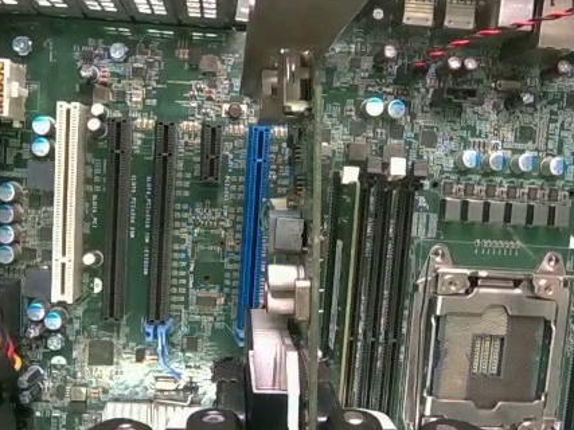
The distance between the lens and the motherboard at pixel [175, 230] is 0.236 metres.
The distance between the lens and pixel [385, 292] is 0.249 metres.
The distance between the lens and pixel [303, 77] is 0.124 metres.
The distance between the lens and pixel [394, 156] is 0.239 metres.
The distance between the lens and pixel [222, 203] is 0.238 metres.
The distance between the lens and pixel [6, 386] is 0.211 metres.
